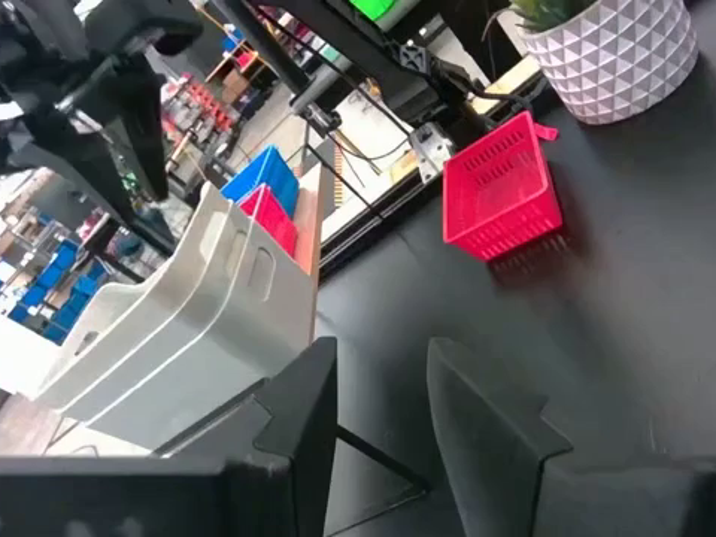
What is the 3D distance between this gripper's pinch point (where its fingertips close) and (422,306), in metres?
0.450

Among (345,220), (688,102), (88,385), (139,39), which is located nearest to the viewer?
(139,39)

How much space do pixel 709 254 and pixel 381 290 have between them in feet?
1.179

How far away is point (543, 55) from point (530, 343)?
0.293 meters

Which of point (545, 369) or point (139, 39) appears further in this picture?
point (545, 369)

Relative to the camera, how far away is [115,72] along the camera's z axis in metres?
0.283

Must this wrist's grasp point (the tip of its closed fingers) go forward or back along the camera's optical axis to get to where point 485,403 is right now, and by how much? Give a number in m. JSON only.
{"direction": "back", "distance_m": 0.037}

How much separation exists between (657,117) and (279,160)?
417 millimetres

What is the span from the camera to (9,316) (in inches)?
154.14

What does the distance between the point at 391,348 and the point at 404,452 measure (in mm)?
131

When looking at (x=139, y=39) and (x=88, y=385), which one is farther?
(x=88, y=385)

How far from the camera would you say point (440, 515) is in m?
0.380

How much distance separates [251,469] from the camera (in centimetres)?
4.0

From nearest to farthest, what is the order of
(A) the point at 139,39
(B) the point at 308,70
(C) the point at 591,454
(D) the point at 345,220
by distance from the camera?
(C) the point at 591,454 < (A) the point at 139,39 < (D) the point at 345,220 < (B) the point at 308,70

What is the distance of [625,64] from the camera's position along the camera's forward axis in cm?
46.5

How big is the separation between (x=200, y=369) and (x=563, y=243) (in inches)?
13.52

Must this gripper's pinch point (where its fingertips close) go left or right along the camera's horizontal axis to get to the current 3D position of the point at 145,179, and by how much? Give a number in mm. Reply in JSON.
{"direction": "left", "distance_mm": 142}

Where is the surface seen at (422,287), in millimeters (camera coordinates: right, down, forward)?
(76, 22, 575)

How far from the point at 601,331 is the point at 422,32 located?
31.81 inches

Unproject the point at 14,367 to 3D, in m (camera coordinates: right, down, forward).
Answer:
(-2.996, 0.864, 4.046)

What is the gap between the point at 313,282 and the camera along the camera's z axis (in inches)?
17.63

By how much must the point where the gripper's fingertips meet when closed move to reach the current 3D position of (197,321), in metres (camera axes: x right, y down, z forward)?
(-0.109, 0.014, 0.196)

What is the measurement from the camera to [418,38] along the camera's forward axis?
0.994 meters

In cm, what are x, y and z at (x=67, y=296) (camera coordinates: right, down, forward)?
(-251.6, 23.9, 406.4)

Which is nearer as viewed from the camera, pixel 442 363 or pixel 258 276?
pixel 442 363

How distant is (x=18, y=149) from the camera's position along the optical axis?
0.977 ft

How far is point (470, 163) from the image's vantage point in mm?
595
